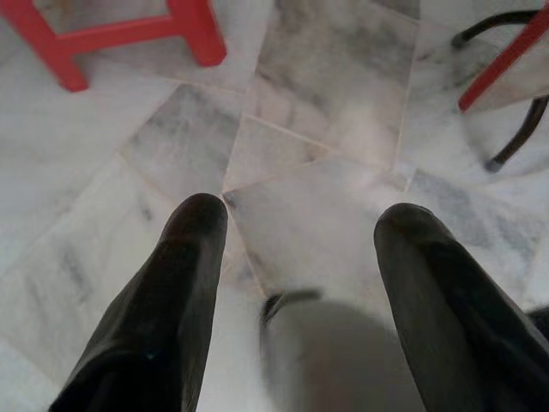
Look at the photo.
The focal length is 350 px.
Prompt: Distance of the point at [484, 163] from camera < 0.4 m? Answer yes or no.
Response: No.

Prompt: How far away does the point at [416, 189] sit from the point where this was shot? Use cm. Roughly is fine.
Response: 68

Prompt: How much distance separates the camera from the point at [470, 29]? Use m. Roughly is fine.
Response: 0.70

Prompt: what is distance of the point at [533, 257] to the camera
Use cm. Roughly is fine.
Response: 66

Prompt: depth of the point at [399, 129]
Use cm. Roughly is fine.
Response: 70

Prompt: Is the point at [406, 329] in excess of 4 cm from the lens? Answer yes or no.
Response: Yes.

